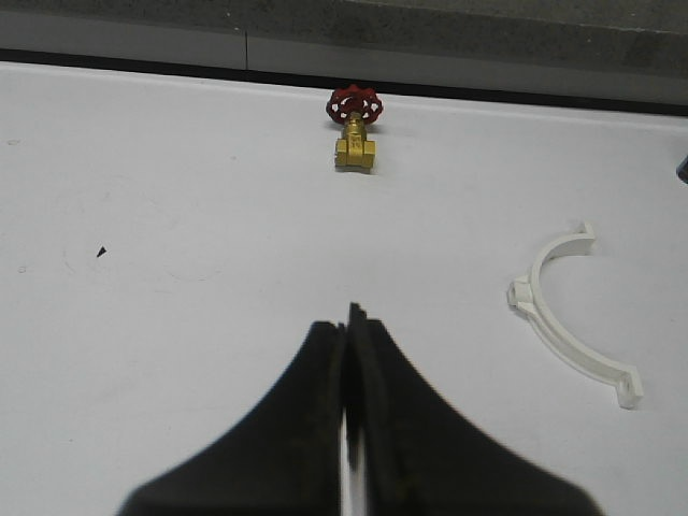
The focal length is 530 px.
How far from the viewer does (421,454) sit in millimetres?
68

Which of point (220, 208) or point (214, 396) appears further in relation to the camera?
point (220, 208)

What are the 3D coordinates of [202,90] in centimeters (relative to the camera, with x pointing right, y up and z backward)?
(-13.9, 14.0, -51.9)

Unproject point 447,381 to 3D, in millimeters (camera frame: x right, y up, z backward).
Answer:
(67, -96, -345)

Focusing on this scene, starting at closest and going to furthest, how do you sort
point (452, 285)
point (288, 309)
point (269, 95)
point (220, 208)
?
point (288, 309), point (452, 285), point (220, 208), point (269, 95)

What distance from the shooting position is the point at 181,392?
1.054ft

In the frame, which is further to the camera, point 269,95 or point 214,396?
point 269,95

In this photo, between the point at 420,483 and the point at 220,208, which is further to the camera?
the point at 220,208

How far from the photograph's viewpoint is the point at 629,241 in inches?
17.64

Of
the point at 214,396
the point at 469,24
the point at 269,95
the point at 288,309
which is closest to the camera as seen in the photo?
the point at 214,396

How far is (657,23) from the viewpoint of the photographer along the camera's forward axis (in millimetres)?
498

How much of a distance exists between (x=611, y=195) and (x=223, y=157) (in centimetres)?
35.1

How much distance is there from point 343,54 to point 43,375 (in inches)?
14.87

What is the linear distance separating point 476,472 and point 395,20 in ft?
1.575

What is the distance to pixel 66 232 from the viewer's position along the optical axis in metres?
0.390

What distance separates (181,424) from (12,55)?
0.422m

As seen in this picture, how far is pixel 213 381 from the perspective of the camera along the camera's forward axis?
1.077ft

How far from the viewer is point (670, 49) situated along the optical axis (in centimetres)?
51.0

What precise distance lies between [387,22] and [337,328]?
0.427 metres

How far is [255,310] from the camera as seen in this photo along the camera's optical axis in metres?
0.365

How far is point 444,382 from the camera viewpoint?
1.130ft

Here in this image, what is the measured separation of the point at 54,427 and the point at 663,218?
49.3cm

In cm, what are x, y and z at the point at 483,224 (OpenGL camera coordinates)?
(11.6, 0.8, -44.4)
